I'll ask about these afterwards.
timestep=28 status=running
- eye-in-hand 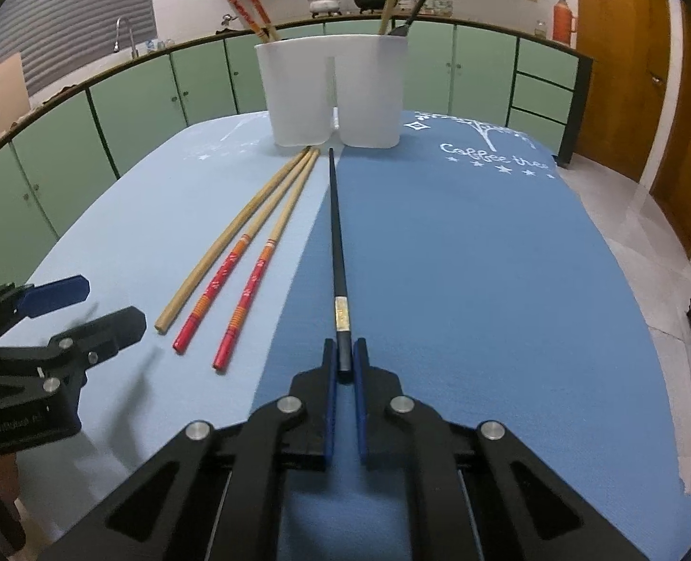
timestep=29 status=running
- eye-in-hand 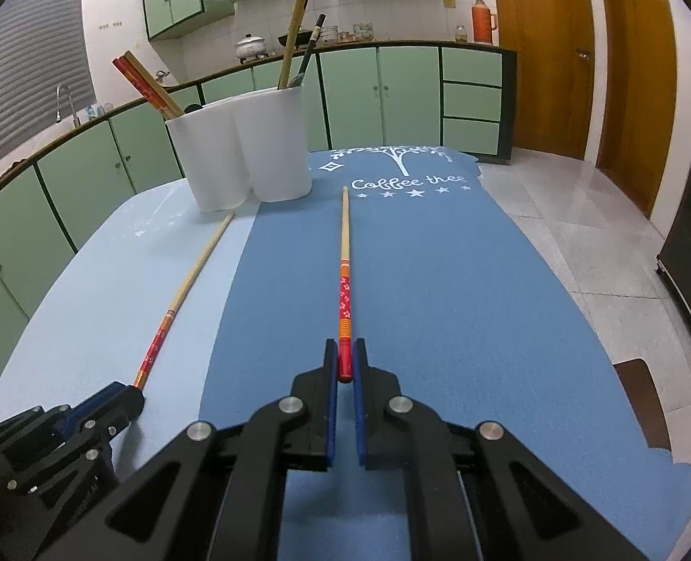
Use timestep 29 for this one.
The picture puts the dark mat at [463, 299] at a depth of 0.179 m.
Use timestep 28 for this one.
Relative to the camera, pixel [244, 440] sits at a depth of 0.062 m.
